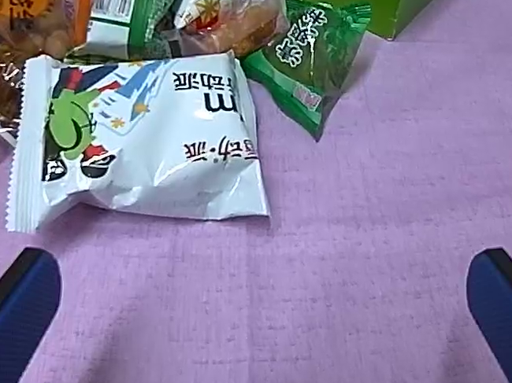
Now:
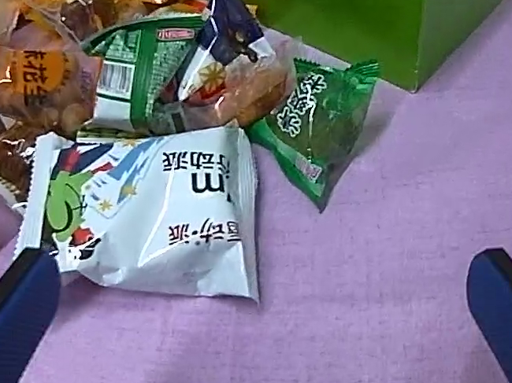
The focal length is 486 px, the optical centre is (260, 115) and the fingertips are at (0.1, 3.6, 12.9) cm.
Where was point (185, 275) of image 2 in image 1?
[199, 194]
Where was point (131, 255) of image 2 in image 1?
[146, 173]
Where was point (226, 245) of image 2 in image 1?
[243, 163]
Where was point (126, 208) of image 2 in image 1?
[140, 125]
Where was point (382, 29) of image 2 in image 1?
out of view
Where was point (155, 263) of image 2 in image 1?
[171, 181]
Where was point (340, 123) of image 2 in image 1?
[334, 59]
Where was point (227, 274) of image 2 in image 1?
[242, 194]
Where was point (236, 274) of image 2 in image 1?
[253, 193]
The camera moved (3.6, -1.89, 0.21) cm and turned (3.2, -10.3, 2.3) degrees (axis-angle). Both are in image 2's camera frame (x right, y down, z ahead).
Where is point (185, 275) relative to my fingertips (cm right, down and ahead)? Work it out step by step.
In image 1: (199, 194)
Lens distortion: small
Without the rotation = (199, 194) rotated by (-3.2, 10.3, -2.3) degrees = (290, 222)
Shift in x = 290 − 185 = 105 px
Pixels from centre = 290 − 260 = 30 px
Depth = (focal length × move right − pixels from centre × move ahead) ÷ shift = (486 × 3.6 − 30 × 0.21) ÷ 105 = (1749.6 − 6.3) ÷ 105 = 1743.3 ÷ 105 = 16.6 cm
Right of the camera ≈ -2.7 cm
Down from the camera ≈ 5.7 cm
From the fingertips = (right, down, depth) − fingertips = (-2.7, 5.7, 16.6) − (0.1, 3.6, 12.9) = (-2.8, 2.1, 3.7) cm
Between the fingers? no
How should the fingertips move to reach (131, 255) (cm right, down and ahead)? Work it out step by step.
In image 1: (146, 173)
Lens distortion: significant, but it mostly cancels in the depth
Without the rotation = (146, 173) rotated by (-3.2, 10.3, -2.3) degrees = (238, 202)
Shift in x = 238 − 131 = 107 px
Pixels from centre = 238 − 260 = -22 px
Depth = (focal length × move right − pixels from centre × move ahead) ÷ shift = (486 × 3.6 − (-22) × 0.21) ÷ 107 = (1749.6 − (-4.62)) ÷ 107 = 1754.22 ÷ 107 = 16.4 cm
Right of the camera ≈ -4.6 cm
Down from the camera ≈ 5.0 cm
From the fingertips = (right, down, depth) − fingertips = (-4.6, 5.0, 16.4) − (0.1, 3.6, 12.9) = (-4.7, 1.4, 3.5) cm
Between the fingers? no
